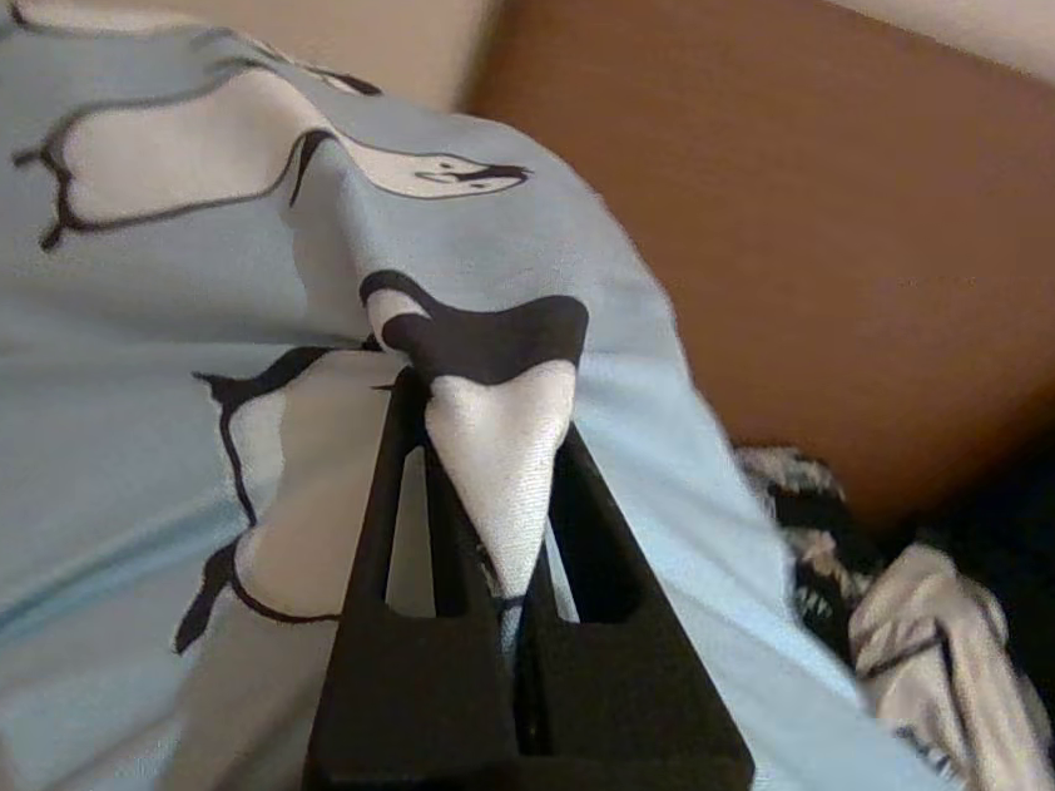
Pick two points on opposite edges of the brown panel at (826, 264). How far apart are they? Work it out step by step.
Actual span ≈ 40.2 cm
Opposite edges: (762, 441), (911, 34)
Apparent span = √((911 - 762)² + (441 - 34)²) = 433 px
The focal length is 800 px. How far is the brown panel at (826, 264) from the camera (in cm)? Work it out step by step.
Depth = focal length · actual span / apparent span = 800 · 40.2 / 433 = 74.3 cm
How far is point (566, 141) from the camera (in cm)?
62.5
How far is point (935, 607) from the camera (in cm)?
77.3
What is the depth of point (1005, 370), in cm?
78.0
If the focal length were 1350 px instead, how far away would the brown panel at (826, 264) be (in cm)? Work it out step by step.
Depth = focal length · actual span / apparent span = 1350 · 40.2 / 433 = 125.3 cm
